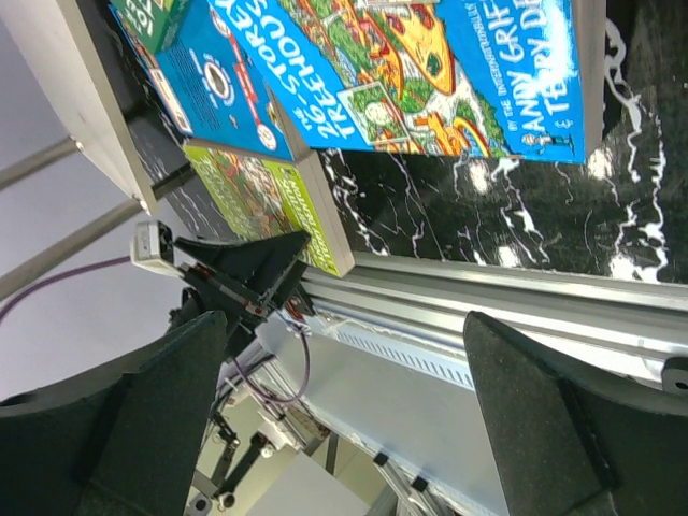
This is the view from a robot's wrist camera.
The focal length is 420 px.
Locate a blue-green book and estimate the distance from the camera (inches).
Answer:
<430, 66>, 7.8 inches
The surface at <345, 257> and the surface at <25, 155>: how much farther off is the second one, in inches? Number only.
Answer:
10.3
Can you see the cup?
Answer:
no
